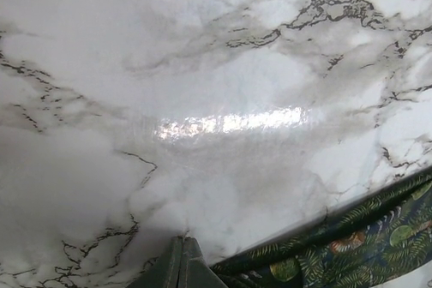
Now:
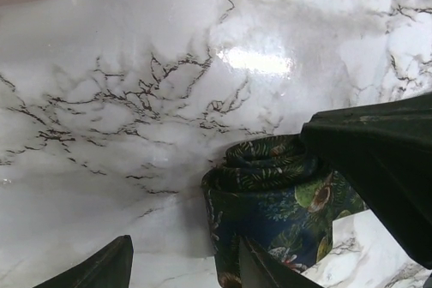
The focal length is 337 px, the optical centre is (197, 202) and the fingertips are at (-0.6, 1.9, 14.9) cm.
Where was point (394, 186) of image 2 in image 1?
out of view
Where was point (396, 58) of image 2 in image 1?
[390, 148]
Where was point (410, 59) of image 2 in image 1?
[410, 143]
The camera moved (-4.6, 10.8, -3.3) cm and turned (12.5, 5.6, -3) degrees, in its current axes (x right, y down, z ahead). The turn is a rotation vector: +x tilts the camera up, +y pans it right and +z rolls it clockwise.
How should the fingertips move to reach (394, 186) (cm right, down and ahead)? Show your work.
In image 1: out of view, so can't triangulate
Estimated depth ~ 13.3 cm
Right of the camera = (x - centre x) * depth / focal length = (394 - 197) * 13.3 / 337 = 7.8 cm
Down from the camera = (y - centre y) * depth / focal length = (186 - 202) * 13.3 / 337 = -0.6 cm
Offset = (right, down, depth) - fingertips = (7.8, -0.6, 13.3) - (-0.6, 1.9, 14.9) = (8.4, -2.5, -1.6) cm
If I closed now, would that point be between the fingertips? no
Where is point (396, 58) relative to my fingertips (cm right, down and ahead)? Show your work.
In image 1: (390, 148)
Lens distortion: small
With the camera's turn undone = (390, 148) rotated by (-12.5, -5.6, 3) degrees = (348, 232)
Shift in y = 232 - 58 = 174 px
Pixels from centre = 232 - 202 = 30 px
Depth = (focal length * move down - pixels from centre * move ahead) / shift = (337 * 10.8 - 30 * (-3.3)) / 174 = (3639.6 - (-99)) / 174 = 3738.6 / 174 = 21.5 cm
Right of the camera ~ 12.9 cm
Down from the camera ~ -9.3 cm
Offset = (right, down, depth) - fingertips = (12.9, -9.3, 21.5) - (-0.6, 1.9, 14.9) = (13.5, -11.2, 6.6) cm
If I closed now, would that point be between the fingertips? no
